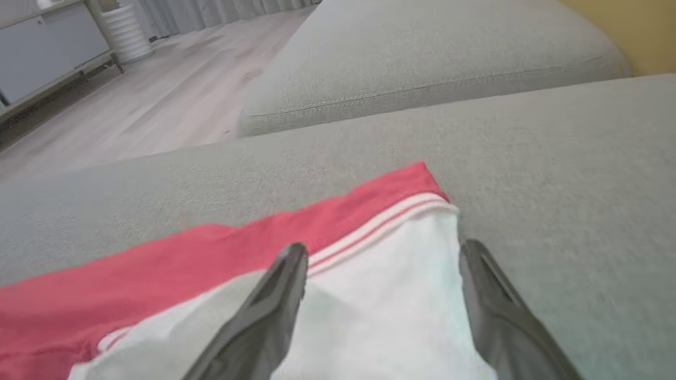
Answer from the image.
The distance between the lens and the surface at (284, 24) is 2.97 meters.
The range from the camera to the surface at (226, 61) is 2.37 meters.
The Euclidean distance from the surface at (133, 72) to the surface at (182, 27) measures 1.16 meters.
